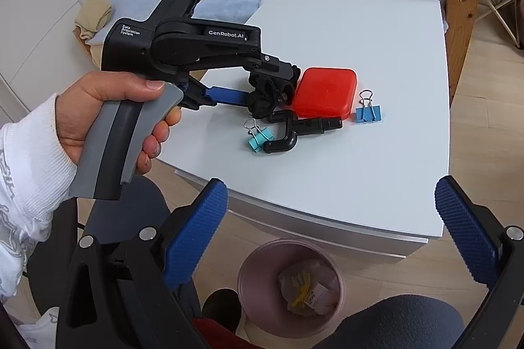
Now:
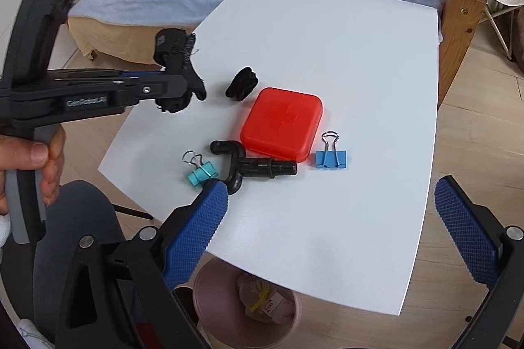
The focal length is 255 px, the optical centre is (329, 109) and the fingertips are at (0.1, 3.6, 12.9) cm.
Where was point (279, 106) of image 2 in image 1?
[322, 79]
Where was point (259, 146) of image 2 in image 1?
[309, 110]
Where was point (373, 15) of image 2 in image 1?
[386, 11]
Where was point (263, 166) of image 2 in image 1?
[314, 124]
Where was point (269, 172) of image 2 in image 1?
[319, 128]
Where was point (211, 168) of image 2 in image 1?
[269, 133]
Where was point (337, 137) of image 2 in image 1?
[371, 94]
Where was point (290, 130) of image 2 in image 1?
[333, 95]
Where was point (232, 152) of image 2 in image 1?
[286, 118]
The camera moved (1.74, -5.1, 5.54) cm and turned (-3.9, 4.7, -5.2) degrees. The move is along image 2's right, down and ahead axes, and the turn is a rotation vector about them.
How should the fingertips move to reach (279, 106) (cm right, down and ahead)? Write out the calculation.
Same point in image 1: (322, 79)
Lens distortion: small
With the camera's turn undone = (322, 79) rotated by (3.9, -4.7, 5.2) degrees = (304, 60)
Shift in y = 60 - 106 = -46 px
Pixels from centre = 60 - 109 = -49 px
Depth = (focal length * move down - pixels from centre * move ahead) / shift = (255 * (-5.1) - (-49) * 5.54) / (-46) = (-1300.5 - (-271.46)) / (-46) = -1029.04 / (-46) = 22.4 cm
Right of the camera = (x - centre x) * depth / focal length = (279 - 329) * 22.4 / 255 = -4.4 cm
Down from the camera = (y - centre y) * depth / focal length = (106 - 109) * 22.4 / 255 = -0.3 cm
Offset = (right, down, depth) - fingertips = (-4.4, -0.3, 22.4) - (0.1, 3.6, 12.9) = (-4.5, -3.9, 9.5) cm
If I closed now, would that point be between the fingertips? no
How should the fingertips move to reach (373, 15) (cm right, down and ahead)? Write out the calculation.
Same point in image 1: (386, 11)
Lens distortion: too large to triangulate
Depth by eye: about 33.1 cm
Right of the camera: about 6.1 cm
Down from the camera: about -13.0 cm
Offset = (right, down, depth) - fingertips = (6.1, -13.0, 33.1) - (0.1, 3.6, 12.9) = (6.0, -16.6, 20.2) cm
If I closed now, would that point be between the fingertips? no
